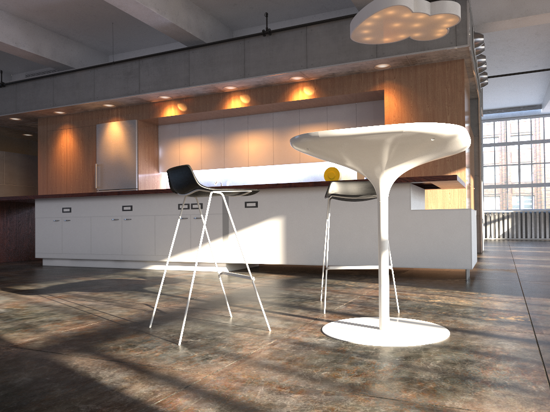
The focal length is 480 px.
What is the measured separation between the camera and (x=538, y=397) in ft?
4.77

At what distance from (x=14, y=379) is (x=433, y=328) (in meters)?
1.83

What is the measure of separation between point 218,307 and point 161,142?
259 inches

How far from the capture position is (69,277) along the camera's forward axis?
504 centimetres

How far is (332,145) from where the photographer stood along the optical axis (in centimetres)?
213

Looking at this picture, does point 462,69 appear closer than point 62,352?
No

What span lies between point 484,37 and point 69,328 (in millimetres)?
8799

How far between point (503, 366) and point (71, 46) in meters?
9.28

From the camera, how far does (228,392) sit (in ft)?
5.00

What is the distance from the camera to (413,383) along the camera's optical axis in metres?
1.59

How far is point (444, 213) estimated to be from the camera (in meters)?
4.39

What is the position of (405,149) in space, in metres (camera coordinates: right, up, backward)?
(0.49, 0.29, -2.10)

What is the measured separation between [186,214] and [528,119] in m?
12.5

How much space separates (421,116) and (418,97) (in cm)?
27

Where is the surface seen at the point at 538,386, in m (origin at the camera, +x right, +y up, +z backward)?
(0.79, -0.55, -1.55)

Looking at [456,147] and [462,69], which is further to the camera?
[462,69]

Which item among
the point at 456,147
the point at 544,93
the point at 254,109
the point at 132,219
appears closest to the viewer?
the point at 456,147

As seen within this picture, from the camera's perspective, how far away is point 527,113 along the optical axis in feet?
47.3

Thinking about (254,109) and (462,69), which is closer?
(462,69)

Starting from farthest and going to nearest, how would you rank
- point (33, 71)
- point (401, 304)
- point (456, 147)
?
1. point (33, 71)
2. point (401, 304)
3. point (456, 147)

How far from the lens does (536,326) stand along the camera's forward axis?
242cm

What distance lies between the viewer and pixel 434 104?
6.48 m

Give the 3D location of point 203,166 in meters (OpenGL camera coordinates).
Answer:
(-1.66, 0.91, -8.62)
